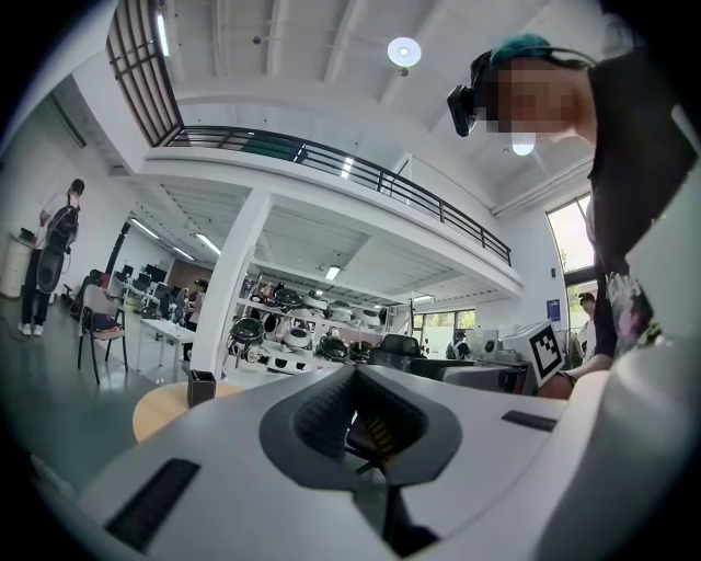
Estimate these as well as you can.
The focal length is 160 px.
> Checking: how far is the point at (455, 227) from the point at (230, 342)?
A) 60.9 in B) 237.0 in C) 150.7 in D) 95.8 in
C) 150.7 in
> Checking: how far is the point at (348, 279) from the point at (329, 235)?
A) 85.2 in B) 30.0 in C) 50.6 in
A) 85.2 in
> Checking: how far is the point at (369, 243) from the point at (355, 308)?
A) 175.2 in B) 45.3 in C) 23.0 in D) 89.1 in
B) 45.3 in
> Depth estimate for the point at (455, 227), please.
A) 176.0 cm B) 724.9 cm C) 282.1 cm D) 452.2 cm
C) 282.1 cm
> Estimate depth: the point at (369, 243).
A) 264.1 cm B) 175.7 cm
A) 264.1 cm
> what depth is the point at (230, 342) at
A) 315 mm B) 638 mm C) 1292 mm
C) 1292 mm
